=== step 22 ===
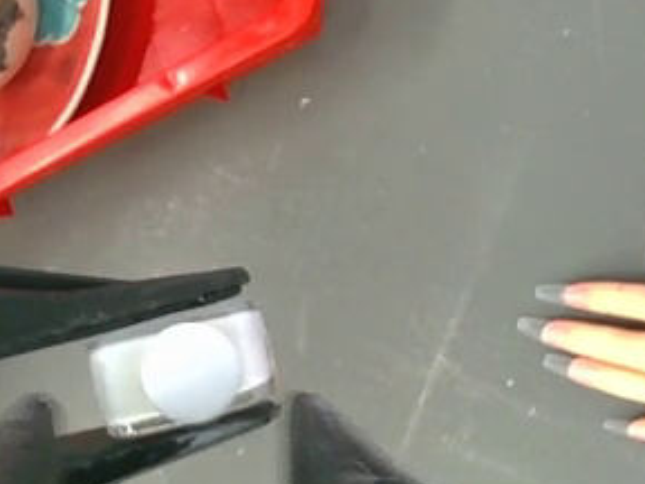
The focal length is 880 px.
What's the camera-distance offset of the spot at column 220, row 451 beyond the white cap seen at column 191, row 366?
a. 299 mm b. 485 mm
a.
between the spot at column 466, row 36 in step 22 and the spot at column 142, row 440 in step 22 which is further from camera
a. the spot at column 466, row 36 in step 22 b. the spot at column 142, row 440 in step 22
a.
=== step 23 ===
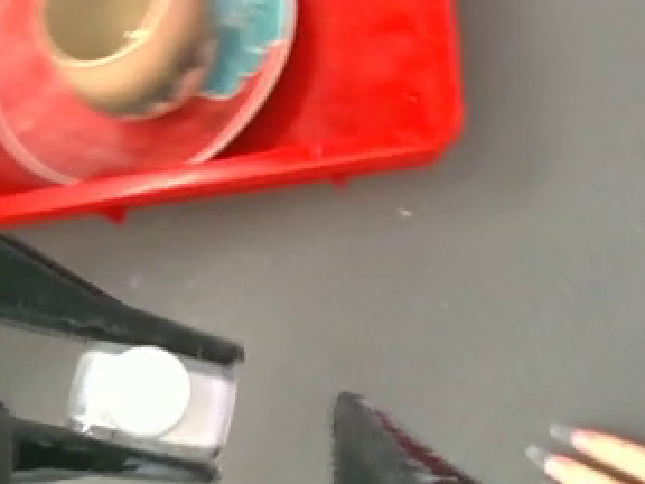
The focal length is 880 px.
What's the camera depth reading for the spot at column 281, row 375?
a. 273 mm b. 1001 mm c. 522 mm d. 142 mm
c.
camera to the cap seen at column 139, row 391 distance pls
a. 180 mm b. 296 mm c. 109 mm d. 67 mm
a.
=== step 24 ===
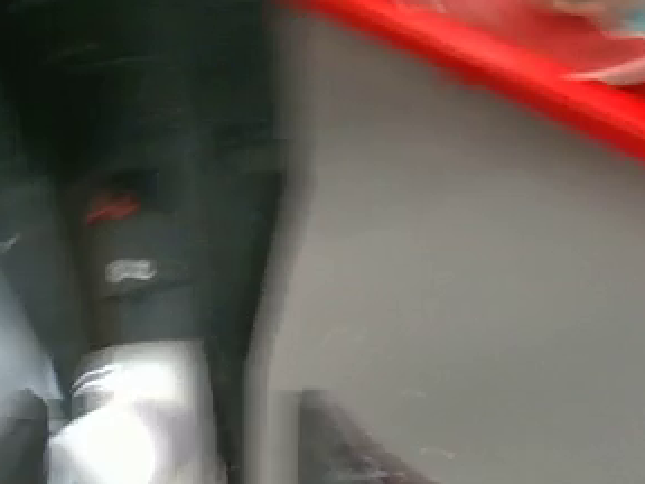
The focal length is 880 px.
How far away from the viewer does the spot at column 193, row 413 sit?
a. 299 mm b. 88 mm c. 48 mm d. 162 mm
d.
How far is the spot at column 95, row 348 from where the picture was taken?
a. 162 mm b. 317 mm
a.
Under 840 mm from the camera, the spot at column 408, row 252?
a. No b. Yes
b.
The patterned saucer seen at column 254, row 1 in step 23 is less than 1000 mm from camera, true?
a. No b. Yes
b.
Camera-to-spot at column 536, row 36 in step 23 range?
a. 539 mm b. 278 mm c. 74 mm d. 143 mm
a.
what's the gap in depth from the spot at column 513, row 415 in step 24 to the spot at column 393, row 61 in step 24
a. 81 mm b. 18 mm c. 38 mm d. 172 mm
a.
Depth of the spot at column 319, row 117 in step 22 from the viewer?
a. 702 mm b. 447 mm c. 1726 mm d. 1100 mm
b.
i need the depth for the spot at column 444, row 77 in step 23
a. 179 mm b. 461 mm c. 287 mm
b.
